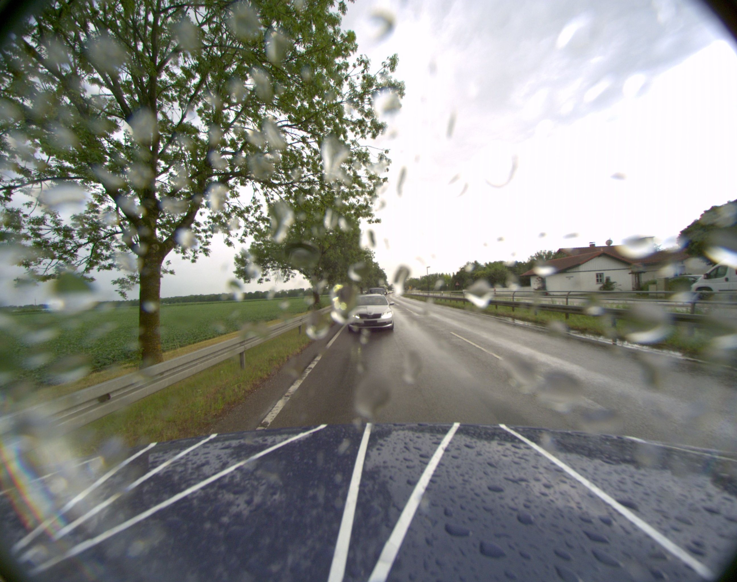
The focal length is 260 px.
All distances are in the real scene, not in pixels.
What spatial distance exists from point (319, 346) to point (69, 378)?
10.1 metres

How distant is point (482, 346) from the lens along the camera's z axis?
7284 mm

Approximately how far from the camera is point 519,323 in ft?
39.3

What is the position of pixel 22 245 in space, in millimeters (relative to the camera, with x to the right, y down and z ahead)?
(-9233, -1268, 6870)

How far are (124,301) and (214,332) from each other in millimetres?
9628

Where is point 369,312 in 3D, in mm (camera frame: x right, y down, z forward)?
(-15, 674, 9613)

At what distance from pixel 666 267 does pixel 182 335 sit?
51.2 m

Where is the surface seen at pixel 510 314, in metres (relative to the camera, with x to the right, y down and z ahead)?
(7.65, 1.11, 14.07)

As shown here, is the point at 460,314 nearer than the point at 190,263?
No

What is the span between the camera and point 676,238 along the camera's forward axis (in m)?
19.4

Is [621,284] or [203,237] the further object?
[621,284]

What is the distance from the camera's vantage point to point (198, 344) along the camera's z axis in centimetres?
1603

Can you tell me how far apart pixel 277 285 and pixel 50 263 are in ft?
63.8

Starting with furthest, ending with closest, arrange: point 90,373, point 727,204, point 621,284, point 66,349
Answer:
1. point 621,284
2. point 727,204
3. point 66,349
4. point 90,373

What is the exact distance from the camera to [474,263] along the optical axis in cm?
6503

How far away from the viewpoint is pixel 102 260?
9217 millimetres

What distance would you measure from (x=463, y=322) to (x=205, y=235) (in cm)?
1288

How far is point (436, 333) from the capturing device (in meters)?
9.72

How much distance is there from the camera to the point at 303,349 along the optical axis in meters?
7.38

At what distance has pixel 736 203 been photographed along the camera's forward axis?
1676 cm

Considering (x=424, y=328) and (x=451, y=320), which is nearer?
(x=424, y=328)

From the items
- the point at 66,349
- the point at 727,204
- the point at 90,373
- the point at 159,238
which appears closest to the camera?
the point at 159,238

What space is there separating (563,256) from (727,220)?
2251 centimetres
